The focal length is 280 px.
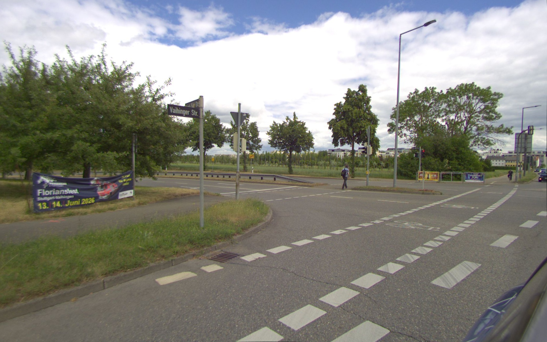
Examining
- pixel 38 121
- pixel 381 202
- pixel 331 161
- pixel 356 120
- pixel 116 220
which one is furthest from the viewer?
pixel 331 161

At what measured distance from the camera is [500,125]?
3792 cm

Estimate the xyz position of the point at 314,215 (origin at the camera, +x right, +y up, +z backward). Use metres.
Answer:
(1.46, -1.50, -9.35)

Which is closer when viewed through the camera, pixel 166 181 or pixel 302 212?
pixel 302 212

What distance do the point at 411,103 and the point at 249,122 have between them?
25190 mm

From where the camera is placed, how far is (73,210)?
8.05 metres

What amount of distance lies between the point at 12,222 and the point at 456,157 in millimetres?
39611

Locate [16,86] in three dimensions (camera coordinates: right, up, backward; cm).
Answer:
(-1130, 350, -1262)

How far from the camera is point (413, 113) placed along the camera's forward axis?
135 feet

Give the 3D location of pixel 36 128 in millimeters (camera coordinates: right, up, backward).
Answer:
(-8032, 1310, -9717)

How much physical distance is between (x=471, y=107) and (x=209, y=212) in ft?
135

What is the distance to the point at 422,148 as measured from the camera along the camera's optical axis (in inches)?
1376

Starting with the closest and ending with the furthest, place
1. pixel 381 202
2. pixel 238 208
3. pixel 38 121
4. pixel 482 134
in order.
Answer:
1. pixel 238 208
2. pixel 38 121
3. pixel 381 202
4. pixel 482 134

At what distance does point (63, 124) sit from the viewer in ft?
36.8

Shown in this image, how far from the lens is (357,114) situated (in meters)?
32.8

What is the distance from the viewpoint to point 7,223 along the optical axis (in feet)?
21.0

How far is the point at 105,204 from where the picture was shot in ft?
31.0

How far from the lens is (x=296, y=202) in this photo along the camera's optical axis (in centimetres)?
1318

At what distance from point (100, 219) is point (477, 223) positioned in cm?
1002

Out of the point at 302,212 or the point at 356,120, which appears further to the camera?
the point at 356,120

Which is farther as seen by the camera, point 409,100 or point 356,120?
point 409,100

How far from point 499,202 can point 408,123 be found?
3919 centimetres

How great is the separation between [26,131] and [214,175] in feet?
111
